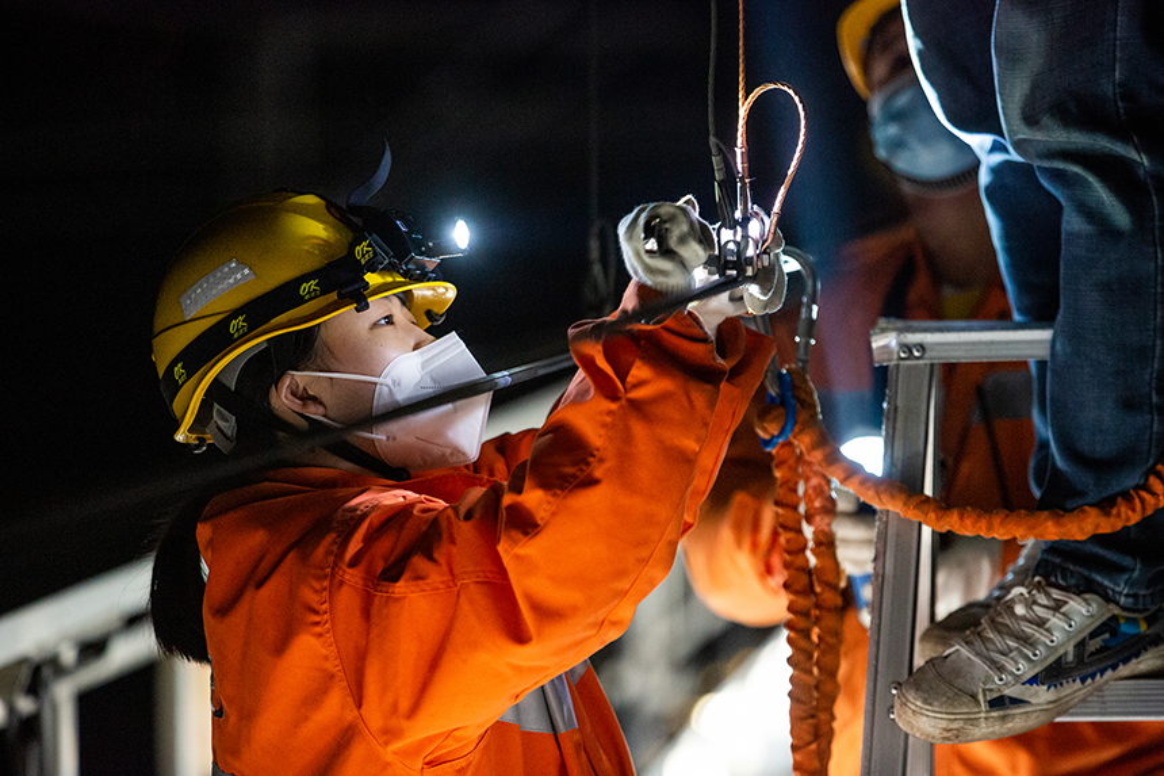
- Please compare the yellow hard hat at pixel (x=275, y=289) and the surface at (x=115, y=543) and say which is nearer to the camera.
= yellow hard hat at pixel (x=275, y=289)
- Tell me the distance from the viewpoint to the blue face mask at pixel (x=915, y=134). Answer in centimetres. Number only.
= 153.2
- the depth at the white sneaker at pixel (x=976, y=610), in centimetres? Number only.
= 105.6
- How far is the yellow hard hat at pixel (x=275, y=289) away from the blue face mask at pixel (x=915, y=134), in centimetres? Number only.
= 83.1
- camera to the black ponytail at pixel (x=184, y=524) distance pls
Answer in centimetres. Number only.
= 104.0
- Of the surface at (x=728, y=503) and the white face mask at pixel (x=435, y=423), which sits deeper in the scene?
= surface at (x=728, y=503)
